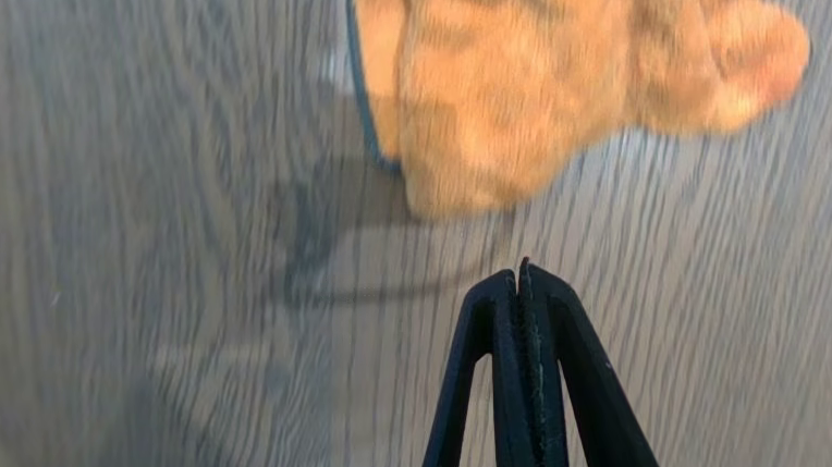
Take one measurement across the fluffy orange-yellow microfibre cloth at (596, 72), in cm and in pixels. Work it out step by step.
Physical size ≈ 18.6 cm
Endpoints: (355, 72), (802, 72)
Apparent size = 802 - 355 = 447 px
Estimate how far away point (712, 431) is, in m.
0.37
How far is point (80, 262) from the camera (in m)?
0.32
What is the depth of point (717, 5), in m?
0.27
